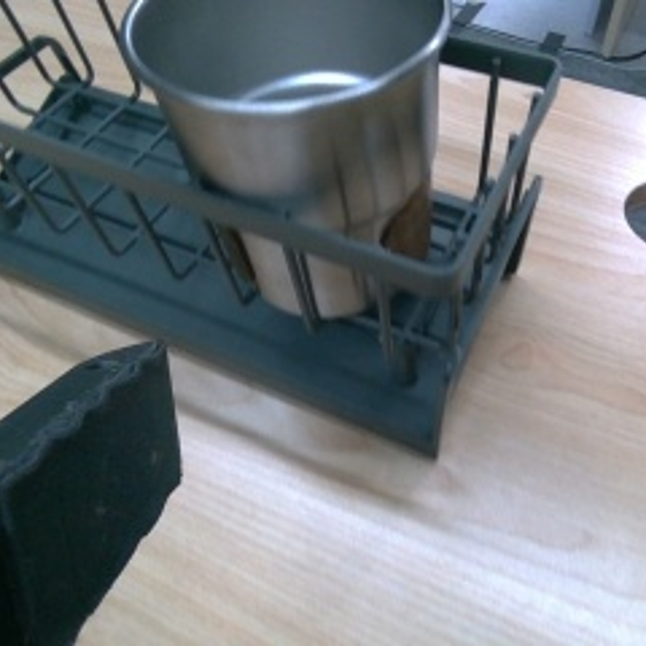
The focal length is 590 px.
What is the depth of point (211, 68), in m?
0.173
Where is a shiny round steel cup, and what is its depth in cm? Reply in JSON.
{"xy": [294, 82], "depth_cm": 18.9}
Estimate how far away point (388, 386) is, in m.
0.211
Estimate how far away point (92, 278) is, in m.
0.242
